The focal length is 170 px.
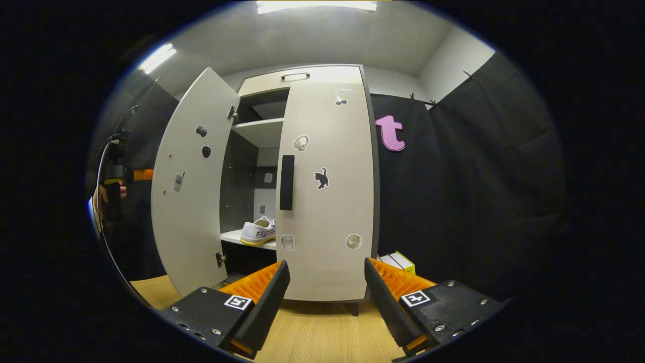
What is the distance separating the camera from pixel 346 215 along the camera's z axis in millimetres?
398

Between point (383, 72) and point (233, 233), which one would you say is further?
point (383, 72)

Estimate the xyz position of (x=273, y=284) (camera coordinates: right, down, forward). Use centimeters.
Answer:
(-3.9, 8.8, 9.9)

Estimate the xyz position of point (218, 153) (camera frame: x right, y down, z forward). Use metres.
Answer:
(-0.359, -0.126, 0.459)

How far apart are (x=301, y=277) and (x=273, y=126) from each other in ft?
1.887

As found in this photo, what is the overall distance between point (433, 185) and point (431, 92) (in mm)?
1445

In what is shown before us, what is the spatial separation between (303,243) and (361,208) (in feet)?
0.601

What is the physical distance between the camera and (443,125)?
2.601 feet

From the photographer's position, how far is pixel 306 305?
18.28 inches

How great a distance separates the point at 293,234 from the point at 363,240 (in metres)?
0.183

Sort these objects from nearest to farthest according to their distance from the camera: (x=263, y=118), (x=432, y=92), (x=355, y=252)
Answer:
(x=355, y=252) < (x=263, y=118) < (x=432, y=92)

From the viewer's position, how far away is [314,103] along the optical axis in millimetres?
449

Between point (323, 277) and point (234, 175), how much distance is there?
20.81 inches

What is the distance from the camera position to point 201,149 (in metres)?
0.369

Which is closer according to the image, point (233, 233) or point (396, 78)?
point (233, 233)

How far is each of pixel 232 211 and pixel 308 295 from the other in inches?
17.78

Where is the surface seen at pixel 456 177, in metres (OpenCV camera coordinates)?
(0.777, -0.050, 0.702)

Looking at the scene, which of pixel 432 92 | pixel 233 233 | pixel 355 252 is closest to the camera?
pixel 355 252

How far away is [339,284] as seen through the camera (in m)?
0.375

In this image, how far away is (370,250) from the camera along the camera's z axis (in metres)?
0.383

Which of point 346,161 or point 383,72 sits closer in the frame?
point 346,161

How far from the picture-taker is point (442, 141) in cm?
80.9

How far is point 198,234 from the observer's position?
35.4cm
